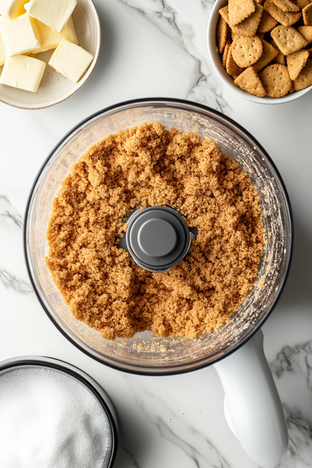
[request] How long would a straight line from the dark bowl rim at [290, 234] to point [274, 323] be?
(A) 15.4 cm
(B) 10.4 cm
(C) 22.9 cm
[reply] (B)
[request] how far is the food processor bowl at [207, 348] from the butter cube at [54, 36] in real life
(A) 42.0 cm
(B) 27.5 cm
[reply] (B)
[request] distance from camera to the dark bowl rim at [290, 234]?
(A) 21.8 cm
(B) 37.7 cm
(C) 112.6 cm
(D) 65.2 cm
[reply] (B)
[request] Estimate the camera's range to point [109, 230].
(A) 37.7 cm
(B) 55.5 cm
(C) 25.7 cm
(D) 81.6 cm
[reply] (A)
